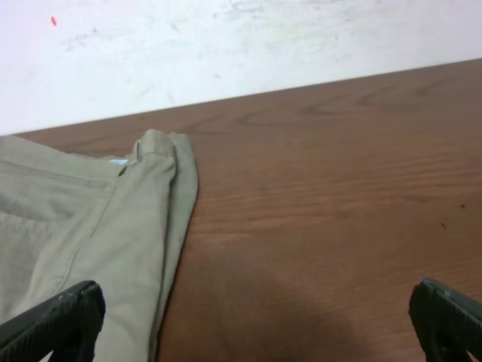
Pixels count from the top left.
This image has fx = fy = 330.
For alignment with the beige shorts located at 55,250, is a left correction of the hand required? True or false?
true
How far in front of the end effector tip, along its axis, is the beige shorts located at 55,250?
The beige shorts located at 55,250 is 15.5 cm ahead.
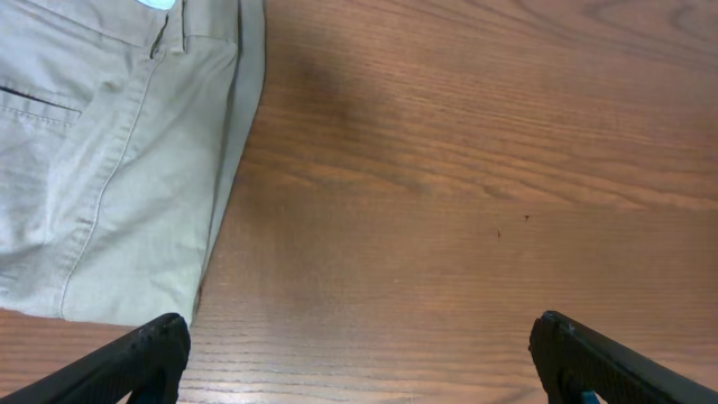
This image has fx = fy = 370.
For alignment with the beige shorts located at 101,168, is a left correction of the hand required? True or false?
true
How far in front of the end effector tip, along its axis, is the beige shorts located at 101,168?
The beige shorts located at 101,168 is 16.3 cm ahead.
